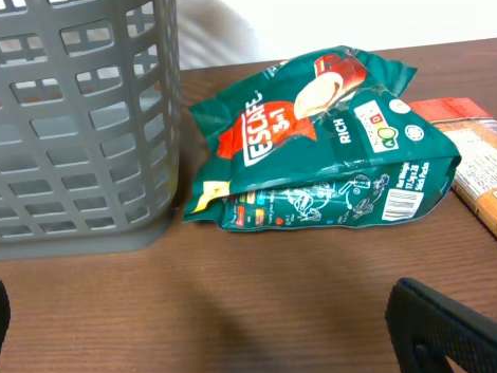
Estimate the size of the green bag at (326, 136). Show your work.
Actual size ≈ 23.1 cm
Edges: (207, 141), (440, 133)
Size in pixels = √((440 - 207)² + (141 - 133)²) = 233 px
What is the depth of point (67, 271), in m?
0.30
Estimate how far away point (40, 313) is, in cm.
26.9
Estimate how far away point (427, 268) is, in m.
0.26
